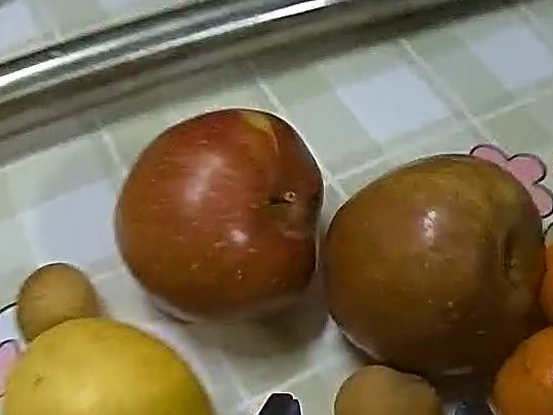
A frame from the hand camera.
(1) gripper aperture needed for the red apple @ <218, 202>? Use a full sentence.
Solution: Measured across, the red apple @ <218, 202> comes to 5.7 centimeters.
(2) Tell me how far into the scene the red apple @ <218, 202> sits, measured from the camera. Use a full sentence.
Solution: The estimated depth of the red apple @ <218, 202> from the camera is 19.8 centimeters.
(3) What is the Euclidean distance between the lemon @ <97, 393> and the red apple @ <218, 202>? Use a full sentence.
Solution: The distance of the lemon @ <97, 393> from the red apple @ <218, 202> is about 6.0 centimeters.
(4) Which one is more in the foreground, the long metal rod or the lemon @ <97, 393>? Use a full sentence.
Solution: Comparing how far the long metal rod and the lemon @ <97, 393> are from the camera, the nearer is the lemon.
